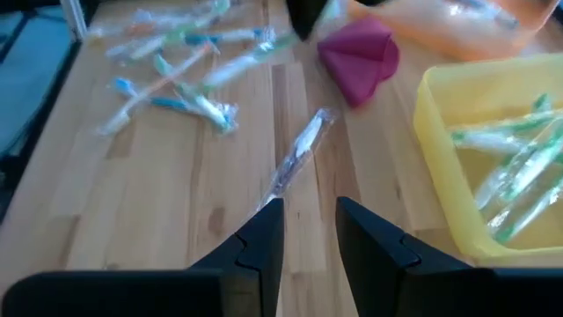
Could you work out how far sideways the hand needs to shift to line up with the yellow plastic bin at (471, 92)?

The left/right displacement of the yellow plastic bin at (471, 92) relative to the tool tip is 19.4 cm right.

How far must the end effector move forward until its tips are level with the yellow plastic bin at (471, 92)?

Measured along the approach axis, the fingertips are short of the yellow plastic bin at (471, 92) by 22.3 cm.

